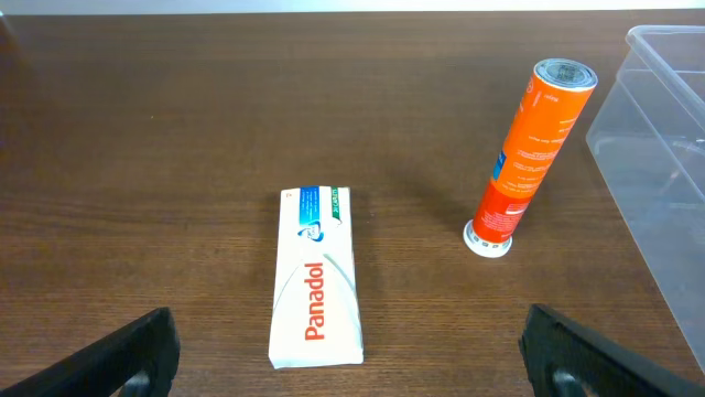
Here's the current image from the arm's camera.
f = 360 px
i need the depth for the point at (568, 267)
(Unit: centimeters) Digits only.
25
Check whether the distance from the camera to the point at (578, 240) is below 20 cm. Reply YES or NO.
NO
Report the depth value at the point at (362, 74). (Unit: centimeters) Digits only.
43
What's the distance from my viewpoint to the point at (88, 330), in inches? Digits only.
9
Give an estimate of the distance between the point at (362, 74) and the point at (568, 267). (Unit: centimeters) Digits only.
30
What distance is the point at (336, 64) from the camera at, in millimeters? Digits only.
448
